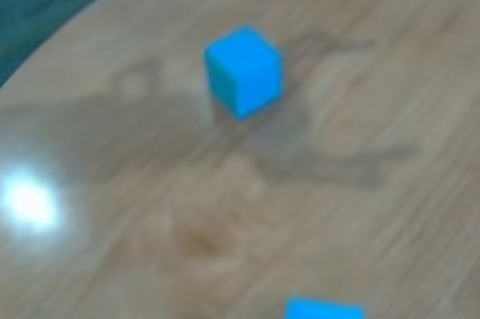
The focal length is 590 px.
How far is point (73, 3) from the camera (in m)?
1.590
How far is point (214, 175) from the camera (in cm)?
30.2
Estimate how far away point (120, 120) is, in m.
0.324
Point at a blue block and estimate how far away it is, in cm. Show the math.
Location: (242, 62)
Opposite edges: (225, 37), (264, 105)
Size in pixels = sqrt((264 - 225)^2 + (105 - 37)^2) = 78 px
True size: about 4.2 cm
Distance = focal length * true size / size in pixels = 590 * 4.2 / 78 = 31.8 cm
